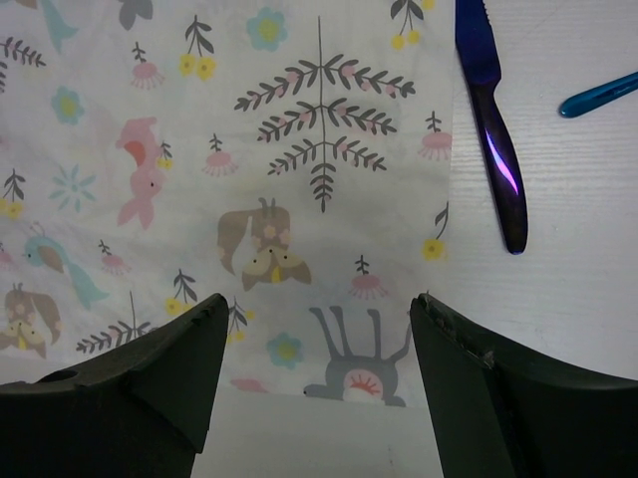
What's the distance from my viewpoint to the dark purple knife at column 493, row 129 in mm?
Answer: Its depth is about 221 mm.
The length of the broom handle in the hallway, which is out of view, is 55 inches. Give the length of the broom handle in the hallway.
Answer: 55 inches
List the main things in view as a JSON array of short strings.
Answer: ["patterned cloth or paper napkin", "dark shiny knife", "teal-blue handle", "white table surface", "black gripper fingers"]
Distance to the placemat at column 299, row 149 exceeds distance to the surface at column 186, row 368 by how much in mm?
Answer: It's 146 mm farther away.
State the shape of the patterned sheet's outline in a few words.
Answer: Roughly rectangular, with straight edges
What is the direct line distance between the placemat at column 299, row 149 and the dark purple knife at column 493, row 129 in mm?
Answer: The distance is about 116 mm.
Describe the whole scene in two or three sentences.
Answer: A pale sheet printed with animals, flowers and leafy sprigs lies on a light-coloured surface. To its right are a dark, shiny knife and the end of a blue object that runs out of the frame. Two black gripper fingers reach in from the bottom of the view.
